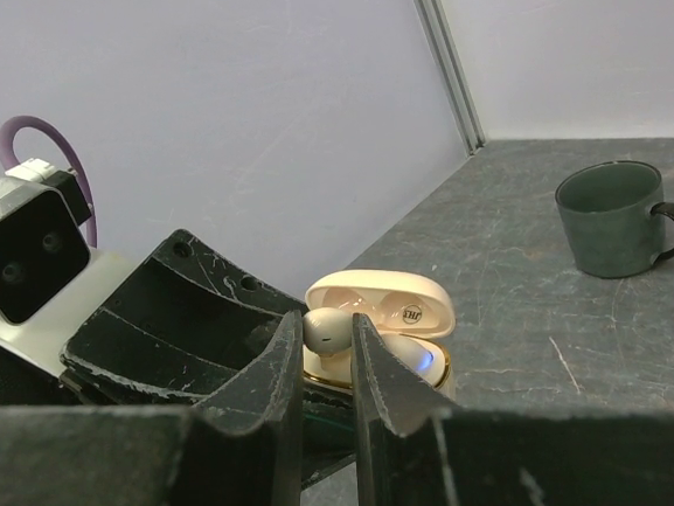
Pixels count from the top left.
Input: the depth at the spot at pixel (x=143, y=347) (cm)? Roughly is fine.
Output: Maybe 16cm.
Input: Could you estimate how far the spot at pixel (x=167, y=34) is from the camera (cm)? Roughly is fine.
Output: Close to 59cm.
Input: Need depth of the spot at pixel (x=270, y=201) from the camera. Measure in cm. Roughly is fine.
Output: Around 71cm.
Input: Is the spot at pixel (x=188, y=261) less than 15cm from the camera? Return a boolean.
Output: False
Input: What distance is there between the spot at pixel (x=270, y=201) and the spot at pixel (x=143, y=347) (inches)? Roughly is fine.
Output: Just about 22in.
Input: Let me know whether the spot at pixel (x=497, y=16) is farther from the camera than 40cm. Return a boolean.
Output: True
